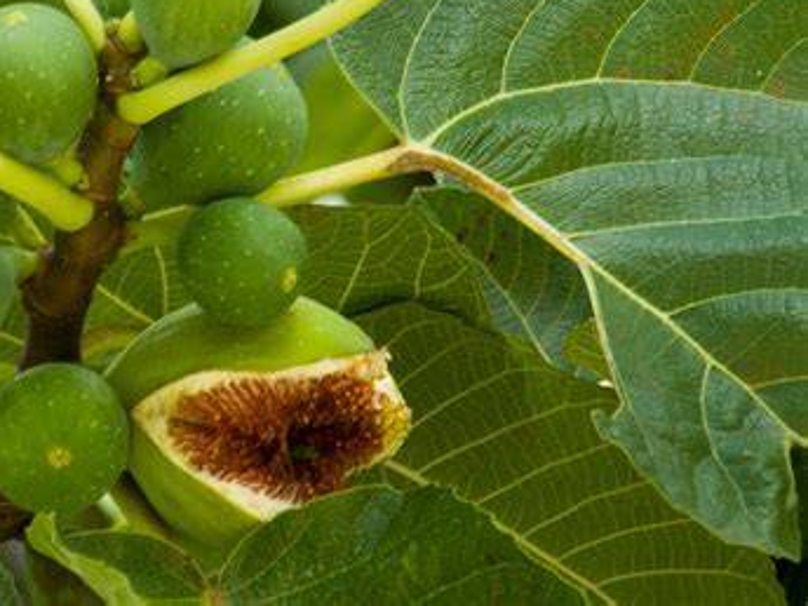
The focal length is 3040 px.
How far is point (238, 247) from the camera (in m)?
0.55
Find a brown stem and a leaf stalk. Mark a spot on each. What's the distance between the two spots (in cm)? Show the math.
Brown stem: at (90, 243), depth ~ 57.1 cm
Leaf stalk: at (271, 43), depth ~ 53.5 cm
Difference in the image plane ~ 4.9 cm
Depth difference = 57.1 - 53.5 = 3.6 cm
Distance = sqrt(difference in the image plane**2 + depth difference**2) = sqrt(4.9**2 + 3.6**2) = 6.1 cm
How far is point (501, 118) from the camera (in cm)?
61.8
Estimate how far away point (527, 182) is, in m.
0.61
